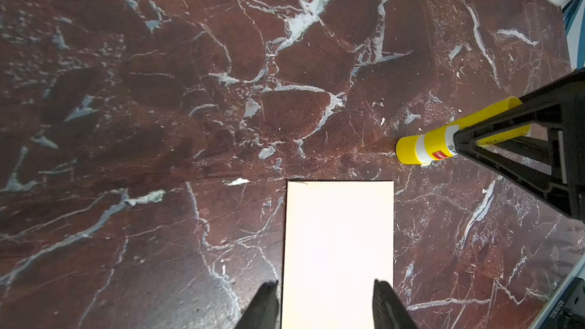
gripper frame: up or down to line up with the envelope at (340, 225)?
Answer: down
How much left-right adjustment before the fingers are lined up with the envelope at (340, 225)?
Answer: 1.4 centimeters right
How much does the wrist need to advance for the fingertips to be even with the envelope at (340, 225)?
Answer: 10.7 centimeters
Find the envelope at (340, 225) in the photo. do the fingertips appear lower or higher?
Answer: lower
